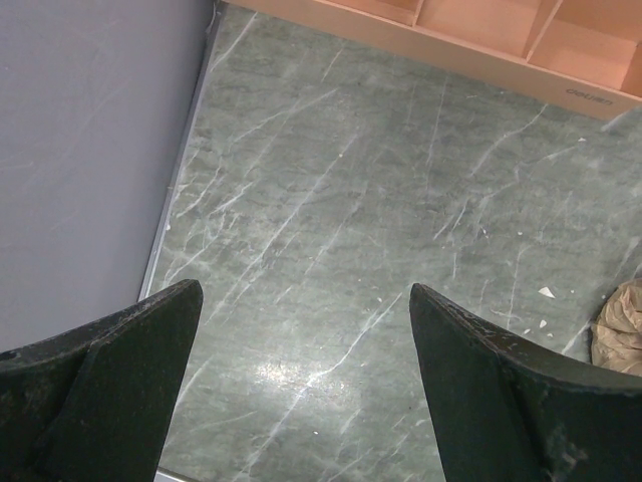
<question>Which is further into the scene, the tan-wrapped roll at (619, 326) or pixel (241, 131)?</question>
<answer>Pixel (241, 131) sits farther back.</answer>
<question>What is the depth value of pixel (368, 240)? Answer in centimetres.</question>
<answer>I'd say 31.3 centimetres.</answer>
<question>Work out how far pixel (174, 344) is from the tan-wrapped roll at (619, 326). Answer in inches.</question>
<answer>~11.4 inches</answer>
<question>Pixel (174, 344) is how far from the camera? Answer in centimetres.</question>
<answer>That's 12.4 centimetres.</answer>
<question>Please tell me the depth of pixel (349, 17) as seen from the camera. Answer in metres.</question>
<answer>Looks like 0.280 metres.</answer>
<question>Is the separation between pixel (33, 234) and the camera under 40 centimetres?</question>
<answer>yep</answer>
